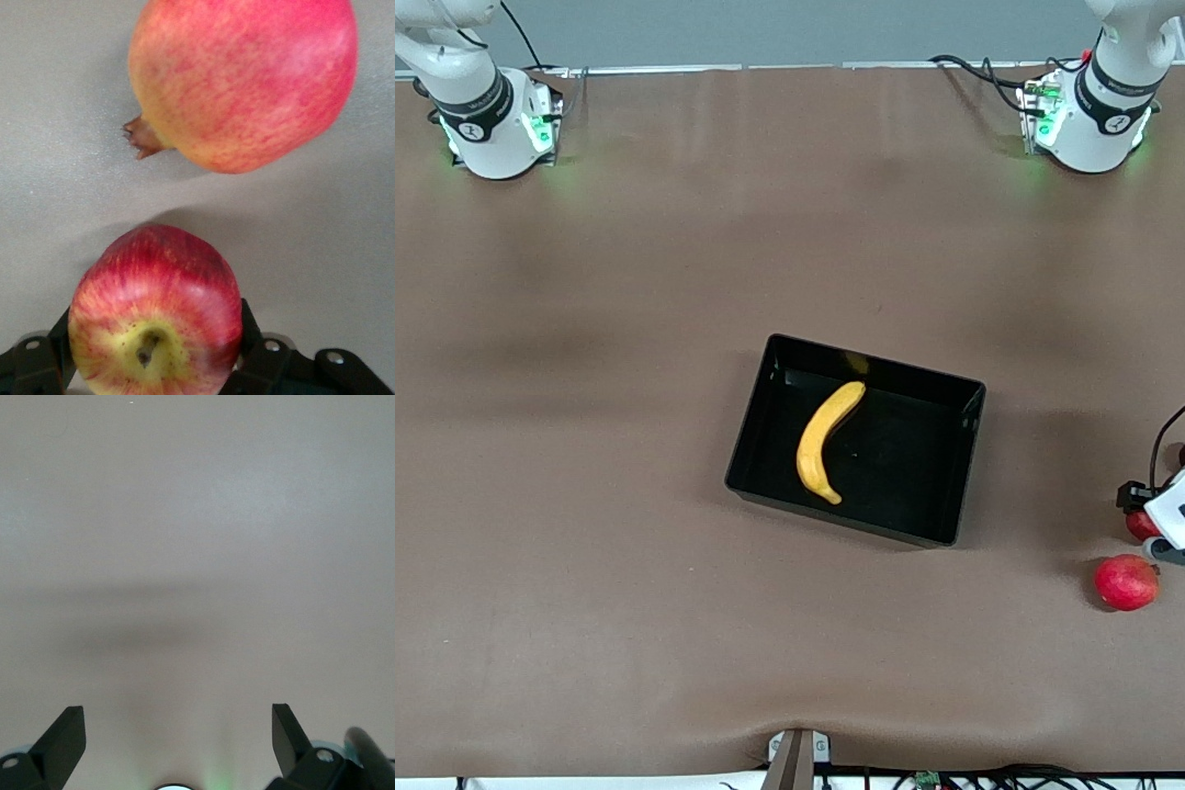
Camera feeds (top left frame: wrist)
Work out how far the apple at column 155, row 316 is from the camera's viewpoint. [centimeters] 10.5
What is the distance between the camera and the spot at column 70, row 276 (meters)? 0.172
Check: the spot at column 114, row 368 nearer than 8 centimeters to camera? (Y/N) N
